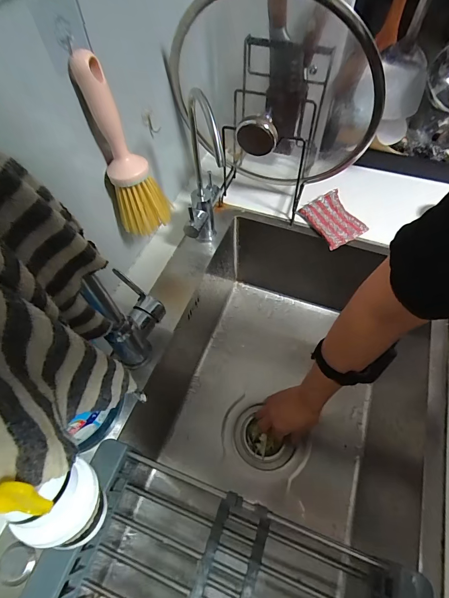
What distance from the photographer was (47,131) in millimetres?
371

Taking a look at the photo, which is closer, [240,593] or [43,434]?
[43,434]

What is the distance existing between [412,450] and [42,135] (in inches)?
34.44

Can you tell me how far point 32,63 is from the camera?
1.001ft

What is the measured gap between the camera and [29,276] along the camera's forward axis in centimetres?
16.2

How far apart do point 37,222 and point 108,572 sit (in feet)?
1.716

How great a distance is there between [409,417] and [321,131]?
0.639 m

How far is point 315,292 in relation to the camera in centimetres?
70.7

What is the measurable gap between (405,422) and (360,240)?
17.22 inches

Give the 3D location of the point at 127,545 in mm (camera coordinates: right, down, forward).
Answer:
(-149, 380, 494)

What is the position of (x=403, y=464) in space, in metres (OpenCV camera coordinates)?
(0.386, 0.359, 0.694)

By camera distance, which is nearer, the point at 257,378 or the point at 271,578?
the point at 271,578

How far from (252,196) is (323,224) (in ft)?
0.495

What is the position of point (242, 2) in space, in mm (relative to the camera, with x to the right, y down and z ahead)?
(22, -350, 378)

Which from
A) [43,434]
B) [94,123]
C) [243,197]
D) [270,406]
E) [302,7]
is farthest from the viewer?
[243,197]

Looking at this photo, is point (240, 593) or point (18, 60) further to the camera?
point (240, 593)

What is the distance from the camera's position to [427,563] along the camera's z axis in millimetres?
332

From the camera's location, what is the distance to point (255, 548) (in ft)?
1.308

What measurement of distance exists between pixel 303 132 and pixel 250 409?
53.5 centimetres

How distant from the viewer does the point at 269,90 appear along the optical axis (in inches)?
20.96

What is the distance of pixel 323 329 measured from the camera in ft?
2.259

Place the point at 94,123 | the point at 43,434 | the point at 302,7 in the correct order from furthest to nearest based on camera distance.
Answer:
the point at 302,7, the point at 94,123, the point at 43,434

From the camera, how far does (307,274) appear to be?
27.33 inches
